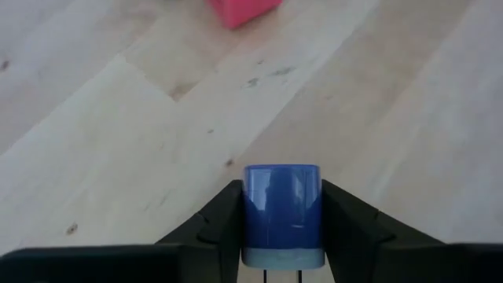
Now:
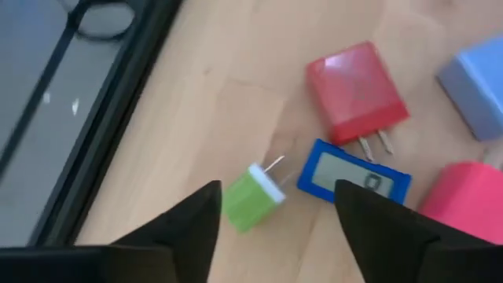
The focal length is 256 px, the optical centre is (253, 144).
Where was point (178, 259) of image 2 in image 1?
on the gripper
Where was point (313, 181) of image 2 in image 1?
out of view
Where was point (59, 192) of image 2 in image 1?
out of view
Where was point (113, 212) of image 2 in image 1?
out of view
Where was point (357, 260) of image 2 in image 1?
on the gripper
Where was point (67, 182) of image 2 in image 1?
out of view
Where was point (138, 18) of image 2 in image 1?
out of view
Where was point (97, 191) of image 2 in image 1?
out of view
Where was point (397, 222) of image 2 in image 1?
on the gripper
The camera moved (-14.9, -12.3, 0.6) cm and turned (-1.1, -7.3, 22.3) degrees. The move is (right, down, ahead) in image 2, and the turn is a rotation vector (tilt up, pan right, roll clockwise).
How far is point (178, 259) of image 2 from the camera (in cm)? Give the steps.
Match in image 1: it moves with the camera, so can't triangulate
Estimated depth ~ 6.2 cm
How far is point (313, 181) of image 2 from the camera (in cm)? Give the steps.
Match in image 1: out of view, so can't triangulate
Estimated depth ~ 15.9 cm
